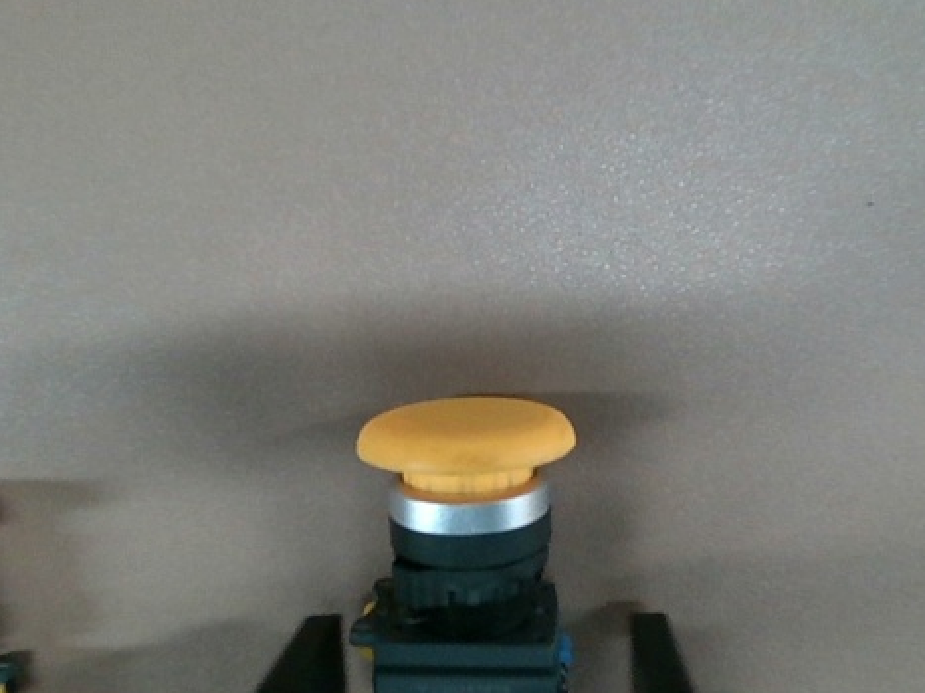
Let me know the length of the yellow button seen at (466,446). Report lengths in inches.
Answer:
1.5 inches.
